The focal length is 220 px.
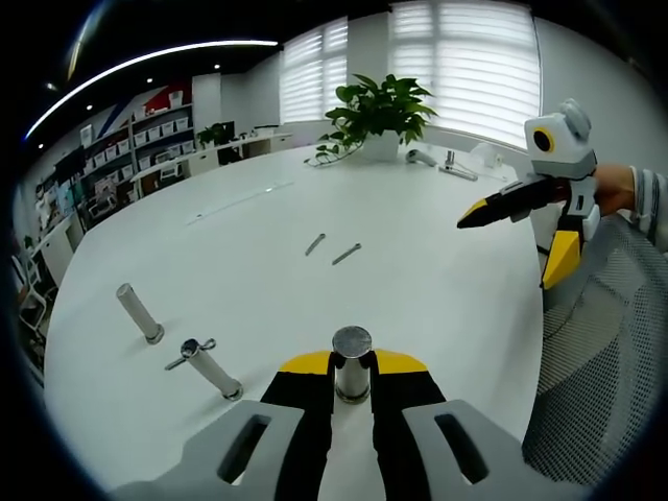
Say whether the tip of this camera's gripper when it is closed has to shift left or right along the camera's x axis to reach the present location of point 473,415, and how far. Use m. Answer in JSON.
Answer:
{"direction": "right", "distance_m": 0.036}

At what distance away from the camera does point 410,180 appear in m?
0.588

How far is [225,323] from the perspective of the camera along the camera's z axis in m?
0.181

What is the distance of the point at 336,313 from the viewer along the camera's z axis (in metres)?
0.199

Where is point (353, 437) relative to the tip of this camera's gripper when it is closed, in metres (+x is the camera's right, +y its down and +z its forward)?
(-0.001, 0.060, -0.008)

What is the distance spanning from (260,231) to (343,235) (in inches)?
5.25

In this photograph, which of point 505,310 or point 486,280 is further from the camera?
point 486,280

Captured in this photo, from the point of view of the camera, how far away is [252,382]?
0.446ft

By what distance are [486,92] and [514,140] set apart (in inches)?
22.08

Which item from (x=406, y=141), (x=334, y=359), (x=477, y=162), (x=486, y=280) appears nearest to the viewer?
(x=334, y=359)

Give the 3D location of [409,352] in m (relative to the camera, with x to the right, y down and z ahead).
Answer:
(0.050, 0.080, 0.164)

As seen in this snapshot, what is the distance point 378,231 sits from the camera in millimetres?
329

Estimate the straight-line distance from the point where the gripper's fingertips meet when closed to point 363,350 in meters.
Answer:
0.019

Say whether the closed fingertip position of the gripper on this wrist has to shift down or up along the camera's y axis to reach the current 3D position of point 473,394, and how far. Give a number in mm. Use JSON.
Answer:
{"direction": "down", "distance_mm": 49}

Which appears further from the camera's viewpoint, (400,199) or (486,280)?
(400,199)

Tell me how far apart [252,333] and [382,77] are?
2.954 meters

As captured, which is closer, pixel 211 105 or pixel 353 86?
pixel 353 86

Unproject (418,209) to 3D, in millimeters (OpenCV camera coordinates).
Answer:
(133, -89, 408)

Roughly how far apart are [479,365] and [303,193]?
0.452 metres

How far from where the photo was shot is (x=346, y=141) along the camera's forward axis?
2.269 feet

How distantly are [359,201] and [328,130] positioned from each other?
3.094 m

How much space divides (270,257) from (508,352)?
289 millimetres

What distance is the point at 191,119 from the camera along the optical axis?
10.333ft

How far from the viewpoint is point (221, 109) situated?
11.856 ft

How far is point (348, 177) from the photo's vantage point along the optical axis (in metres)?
0.578

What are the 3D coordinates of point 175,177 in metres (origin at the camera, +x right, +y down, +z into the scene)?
(-3.310, -1.473, 3.062)

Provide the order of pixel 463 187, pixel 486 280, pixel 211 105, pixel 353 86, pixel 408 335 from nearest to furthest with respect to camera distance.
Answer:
pixel 408 335, pixel 486 280, pixel 463 187, pixel 353 86, pixel 211 105
